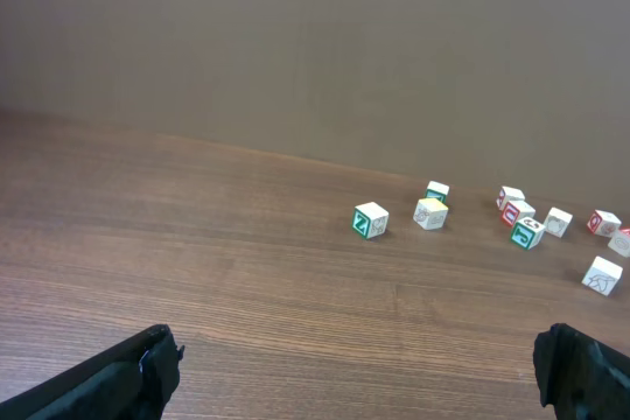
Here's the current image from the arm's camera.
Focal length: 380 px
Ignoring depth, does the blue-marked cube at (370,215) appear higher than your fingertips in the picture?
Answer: Yes.
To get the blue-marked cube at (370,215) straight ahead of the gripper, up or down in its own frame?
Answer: The gripper should go down.
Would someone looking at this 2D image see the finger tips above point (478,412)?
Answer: Yes.
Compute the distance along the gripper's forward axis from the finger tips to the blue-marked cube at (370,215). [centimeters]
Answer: About 32.6 cm, forward only.
